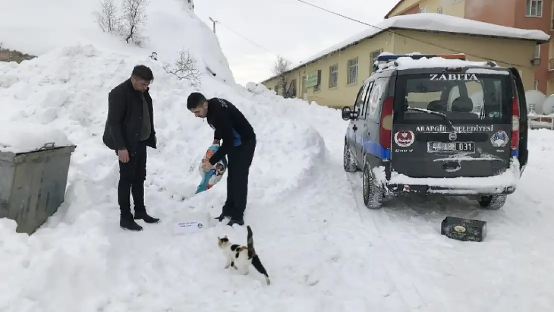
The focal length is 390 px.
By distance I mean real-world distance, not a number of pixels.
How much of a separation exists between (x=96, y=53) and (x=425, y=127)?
8128 mm

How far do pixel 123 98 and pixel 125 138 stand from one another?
1.42 ft

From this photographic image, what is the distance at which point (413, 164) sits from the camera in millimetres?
5059

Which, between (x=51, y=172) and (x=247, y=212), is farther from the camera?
(x=247, y=212)

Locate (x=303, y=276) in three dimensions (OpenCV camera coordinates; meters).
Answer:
(0.25, 1.12, 3.67)

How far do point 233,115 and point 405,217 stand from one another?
2.75 meters

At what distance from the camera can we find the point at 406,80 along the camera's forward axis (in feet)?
16.8

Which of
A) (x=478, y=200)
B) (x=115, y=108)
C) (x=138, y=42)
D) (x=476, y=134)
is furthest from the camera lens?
(x=138, y=42)

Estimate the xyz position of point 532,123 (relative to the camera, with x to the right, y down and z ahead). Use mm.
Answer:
(10592, -1346, 16281)

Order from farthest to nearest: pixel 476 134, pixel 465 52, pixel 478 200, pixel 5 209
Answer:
pixel 465 52 → pixel 478 200 → pixel 476 134 → pixel 5 209

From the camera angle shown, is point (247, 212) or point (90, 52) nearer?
point (247, 212)

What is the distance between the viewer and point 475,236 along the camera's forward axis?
178 inches

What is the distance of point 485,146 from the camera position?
4.99 metres

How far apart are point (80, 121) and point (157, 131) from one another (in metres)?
1.40

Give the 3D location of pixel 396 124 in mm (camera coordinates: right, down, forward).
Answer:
(1537, -404, 5047)

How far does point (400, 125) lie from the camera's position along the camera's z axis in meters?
5.04

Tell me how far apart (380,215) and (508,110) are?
6.98 feet

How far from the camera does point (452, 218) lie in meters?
4.69

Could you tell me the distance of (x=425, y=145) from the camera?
5.02 meters

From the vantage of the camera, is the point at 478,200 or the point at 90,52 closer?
the point at 478,200

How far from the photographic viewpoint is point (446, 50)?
19719 millimetres

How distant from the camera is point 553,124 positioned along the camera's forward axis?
1527cm

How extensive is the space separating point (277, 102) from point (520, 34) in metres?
13.0
